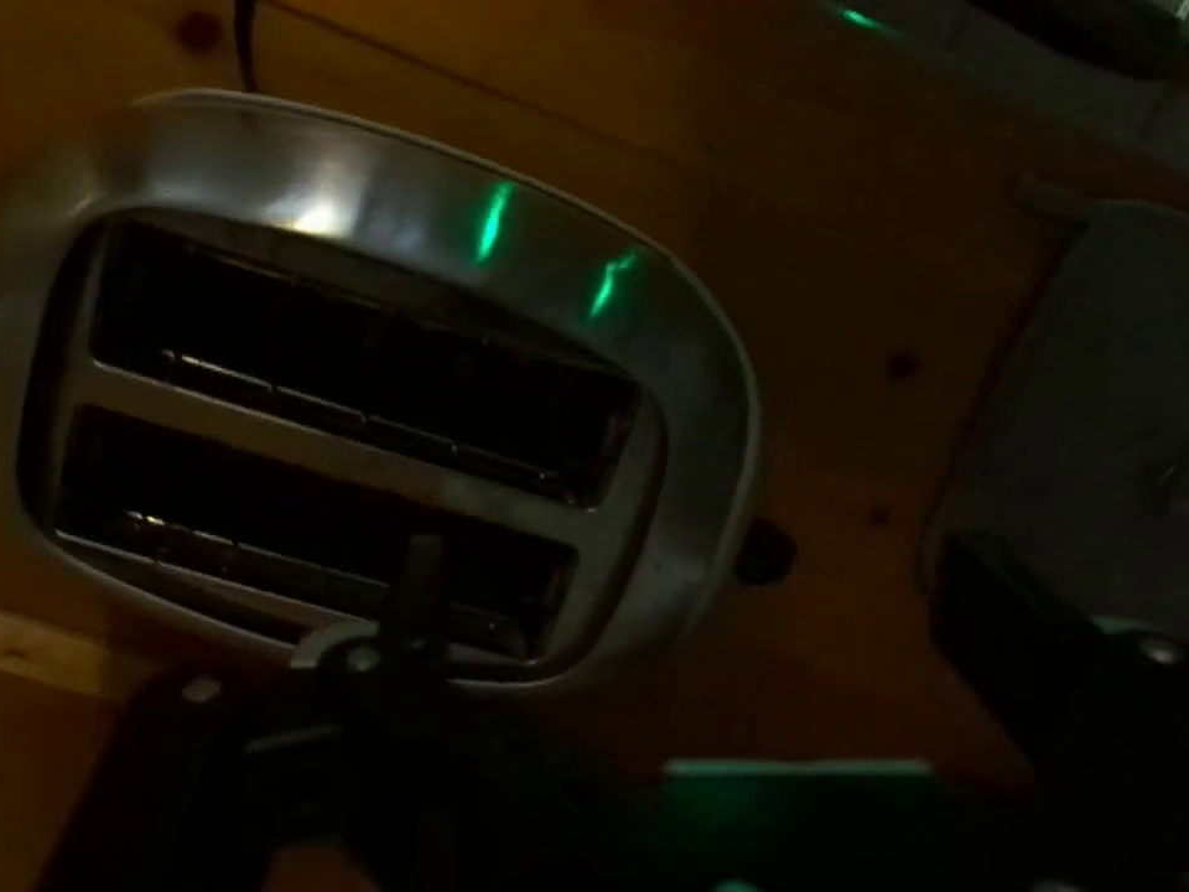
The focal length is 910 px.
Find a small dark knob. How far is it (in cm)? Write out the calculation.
Location: (766, 554)
Edge pixels: (756, 585), (778, 525)
Size in the image = √((778 - 756)² + (585 - 525)²) = 64 px
True size ≈ 2.1 cm
Depth = focal length × true size / size in the image = 910 × 2.1 / 64 = 29.9 cm
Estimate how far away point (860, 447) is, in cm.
43.6
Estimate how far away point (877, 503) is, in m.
0.445
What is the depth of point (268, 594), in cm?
25.8
